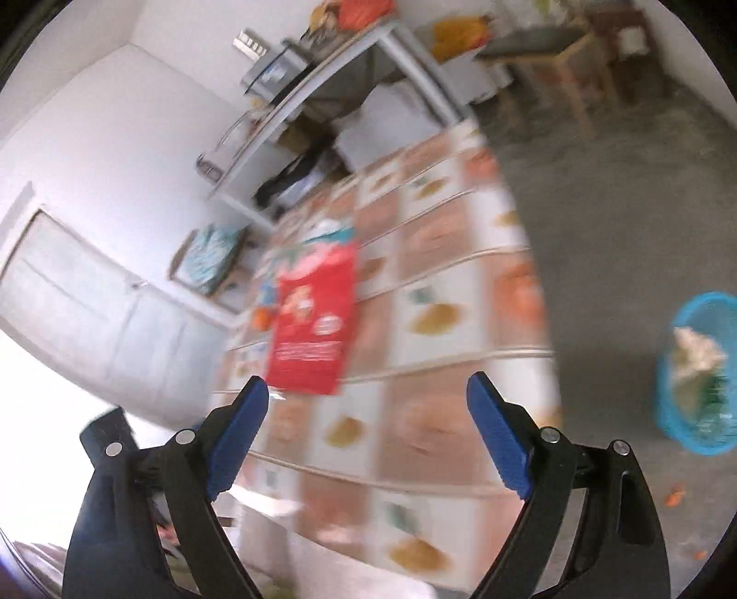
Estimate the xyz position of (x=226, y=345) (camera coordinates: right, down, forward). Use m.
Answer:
(-0.320, 0.096, 0.600)

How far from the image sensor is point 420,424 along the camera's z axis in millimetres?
200

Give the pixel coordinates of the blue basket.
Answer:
(700, 373)

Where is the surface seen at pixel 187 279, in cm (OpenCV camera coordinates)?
(-110.7, -15.7, 151.6)

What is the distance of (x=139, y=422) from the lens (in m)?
1.188

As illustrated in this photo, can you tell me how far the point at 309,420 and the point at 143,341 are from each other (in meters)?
1.873

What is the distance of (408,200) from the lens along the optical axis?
1.219ft

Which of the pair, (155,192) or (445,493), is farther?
(155,192)

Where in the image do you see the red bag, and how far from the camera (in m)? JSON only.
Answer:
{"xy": [318, 323], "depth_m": 0.346}

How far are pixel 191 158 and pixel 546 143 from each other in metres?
2.289

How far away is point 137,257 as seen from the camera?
1.427 metres

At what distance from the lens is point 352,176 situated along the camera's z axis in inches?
22.83

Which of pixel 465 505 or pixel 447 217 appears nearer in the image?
pixel 465 505

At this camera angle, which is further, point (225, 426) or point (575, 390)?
point (575, 390)

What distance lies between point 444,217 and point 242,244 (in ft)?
4.849

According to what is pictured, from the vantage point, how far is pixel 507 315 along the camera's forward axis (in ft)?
0.656

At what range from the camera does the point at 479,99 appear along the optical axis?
4.087 feet

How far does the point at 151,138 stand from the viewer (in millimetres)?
1432

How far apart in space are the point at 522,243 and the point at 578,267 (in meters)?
0.556
